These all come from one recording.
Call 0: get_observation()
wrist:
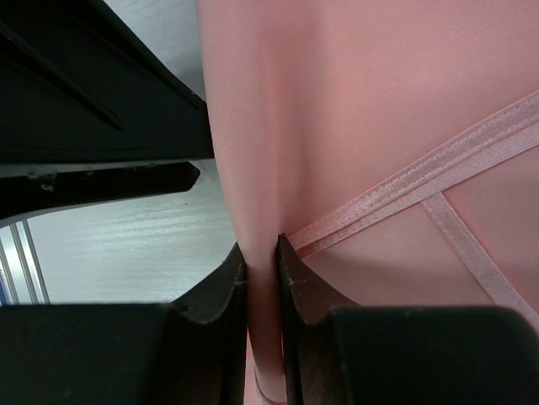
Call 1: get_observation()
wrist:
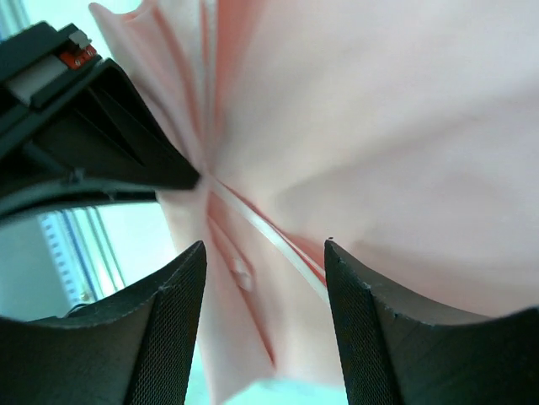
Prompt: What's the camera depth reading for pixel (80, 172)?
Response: ~140 mm

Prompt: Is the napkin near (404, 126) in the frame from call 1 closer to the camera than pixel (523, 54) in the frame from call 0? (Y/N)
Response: N

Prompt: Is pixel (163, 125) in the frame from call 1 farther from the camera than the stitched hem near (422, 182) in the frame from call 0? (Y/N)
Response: Y

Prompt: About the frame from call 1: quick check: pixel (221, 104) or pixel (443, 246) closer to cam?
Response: pixel (443, 246)

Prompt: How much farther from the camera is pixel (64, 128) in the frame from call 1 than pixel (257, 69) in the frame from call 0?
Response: 27 mm

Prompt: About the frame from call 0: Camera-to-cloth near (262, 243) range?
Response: ~128 mm

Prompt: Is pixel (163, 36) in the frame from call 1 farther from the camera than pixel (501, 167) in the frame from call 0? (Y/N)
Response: Y

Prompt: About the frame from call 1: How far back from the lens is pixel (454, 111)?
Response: ~127 mm

